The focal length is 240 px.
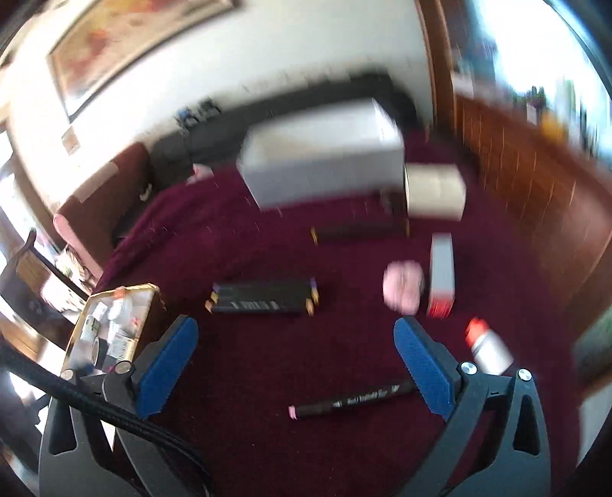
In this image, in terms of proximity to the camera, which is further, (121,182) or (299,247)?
(121,182)

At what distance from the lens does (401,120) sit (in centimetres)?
116.4

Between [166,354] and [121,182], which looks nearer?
[166,354]

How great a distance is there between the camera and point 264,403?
210 millimetres

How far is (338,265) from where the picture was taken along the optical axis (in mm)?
316

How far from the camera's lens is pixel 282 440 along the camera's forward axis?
17.6 cm

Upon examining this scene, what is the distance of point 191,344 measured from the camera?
0.10 metres

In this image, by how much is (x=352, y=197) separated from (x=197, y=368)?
37.1 centimetres

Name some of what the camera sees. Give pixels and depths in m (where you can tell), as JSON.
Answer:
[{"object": "wooden cabinet", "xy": [516, 183]}, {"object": "red-ended box", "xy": [441, 278], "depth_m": 0.229}, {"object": "small white box", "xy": [436, 193], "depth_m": 0.311}, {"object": "single pink-tipped marker", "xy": [352, 400], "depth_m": 0.188}, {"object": "red-capped bottle", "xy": [488, 348]}, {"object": "grey box", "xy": [321, 161], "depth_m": 0.362}]

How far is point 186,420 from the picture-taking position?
20.4 cm

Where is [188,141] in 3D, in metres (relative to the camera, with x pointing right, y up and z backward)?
(-0.692, 0.729, -1.321)

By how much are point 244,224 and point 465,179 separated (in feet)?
1.50

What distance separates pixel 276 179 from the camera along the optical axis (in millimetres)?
396

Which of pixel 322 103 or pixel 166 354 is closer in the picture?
pixel 166 354

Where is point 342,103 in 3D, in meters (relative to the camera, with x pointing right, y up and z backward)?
(0.287, 0.884, -1.185)

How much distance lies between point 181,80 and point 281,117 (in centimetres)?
83.4

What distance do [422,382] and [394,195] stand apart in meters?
0.37

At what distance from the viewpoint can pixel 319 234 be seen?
1.163ft
